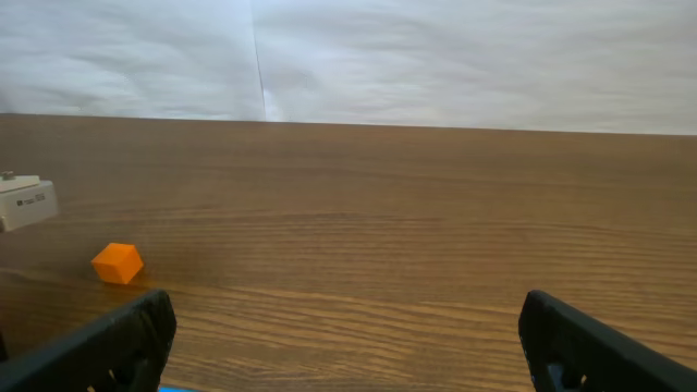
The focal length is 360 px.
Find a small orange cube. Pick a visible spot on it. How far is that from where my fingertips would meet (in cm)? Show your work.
Where the fingertips would meet: at (348, 309), depth ≈ 9.9 cm
Small orange cube: at (117, 262), depth ≈ 32.2 cm
Forward = object depth - fingertip depth = 32.2 - 9.9 = 22.3 cm
Right of the fingertips ≈ -21.0 cm
Down from the fingertips ≈ 2.7 cm
Straight-line distance = √(forward² + right² + down²) = √(22.3² + (-21.0)² + 2.7²) = 30.8 cm
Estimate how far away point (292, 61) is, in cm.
58.4
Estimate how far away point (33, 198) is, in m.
0.231
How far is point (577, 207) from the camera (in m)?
0.425
